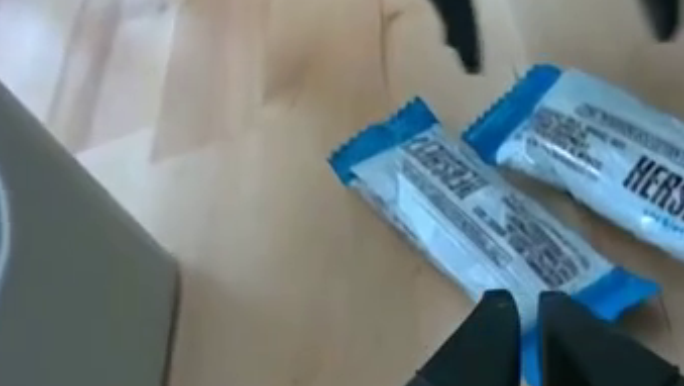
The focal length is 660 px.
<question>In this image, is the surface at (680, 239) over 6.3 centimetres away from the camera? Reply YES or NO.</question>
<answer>YES.</answer>
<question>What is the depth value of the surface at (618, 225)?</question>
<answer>~13.6 centimetres.</answer>
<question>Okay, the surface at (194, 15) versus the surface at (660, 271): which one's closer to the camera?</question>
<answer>The surface at (660, 271).</answer>
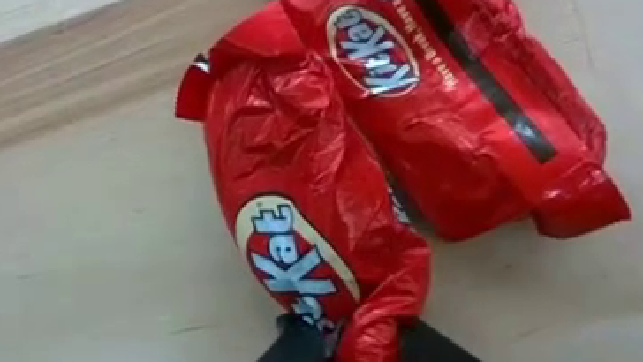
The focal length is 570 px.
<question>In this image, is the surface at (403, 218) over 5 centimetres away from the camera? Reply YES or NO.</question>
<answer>YES.</answer>
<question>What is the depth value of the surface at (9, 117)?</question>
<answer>~12.9 centimetres.</answer>
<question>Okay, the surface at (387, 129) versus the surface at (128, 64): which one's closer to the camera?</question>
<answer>The surface at (387, 129).</answer>
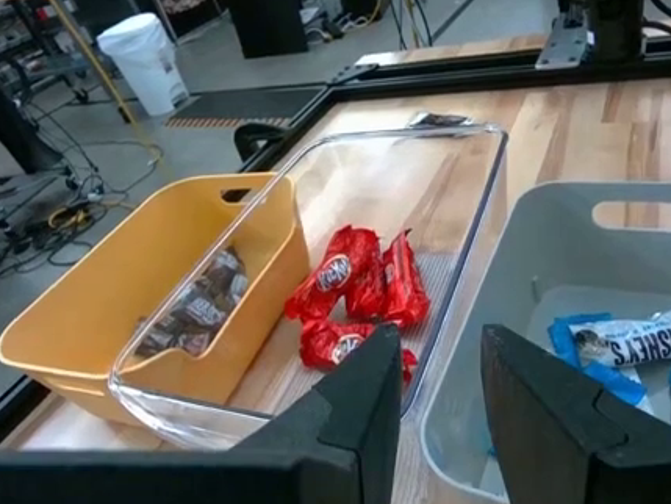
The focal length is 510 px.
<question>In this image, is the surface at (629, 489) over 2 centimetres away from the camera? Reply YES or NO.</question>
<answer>YES.</answer>
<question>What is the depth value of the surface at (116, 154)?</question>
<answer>~363.1 centimetres.</answer>
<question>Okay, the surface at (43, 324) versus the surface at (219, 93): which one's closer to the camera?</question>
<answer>The surface at (43, 324).</answer>
